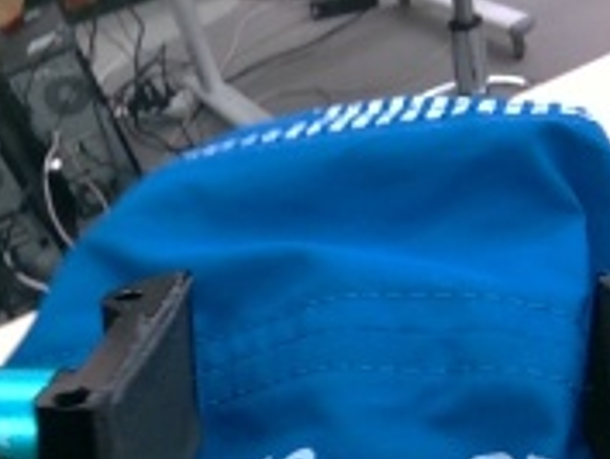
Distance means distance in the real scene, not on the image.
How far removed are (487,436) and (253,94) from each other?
173.7 cm

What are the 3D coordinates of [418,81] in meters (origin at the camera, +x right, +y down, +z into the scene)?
(0.248, -0.317, 1.651)

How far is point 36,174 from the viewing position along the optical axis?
1.37 meters

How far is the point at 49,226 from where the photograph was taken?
1356mm

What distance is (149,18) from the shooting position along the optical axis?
95.22 inches

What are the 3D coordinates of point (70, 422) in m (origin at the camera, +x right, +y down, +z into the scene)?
(-0.021, 0.018, 0.067)

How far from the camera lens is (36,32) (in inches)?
59.42

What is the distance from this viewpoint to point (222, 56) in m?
2.03

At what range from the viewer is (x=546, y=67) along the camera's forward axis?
154.7cm

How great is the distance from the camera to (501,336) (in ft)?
0.31

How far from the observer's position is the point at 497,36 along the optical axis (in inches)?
64.43

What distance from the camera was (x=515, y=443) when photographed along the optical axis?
0.10 m

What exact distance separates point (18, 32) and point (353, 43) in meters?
0.77

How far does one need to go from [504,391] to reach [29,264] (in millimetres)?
1376

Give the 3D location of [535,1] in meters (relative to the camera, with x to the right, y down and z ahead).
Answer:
(0.543, -0.530, 1.793)
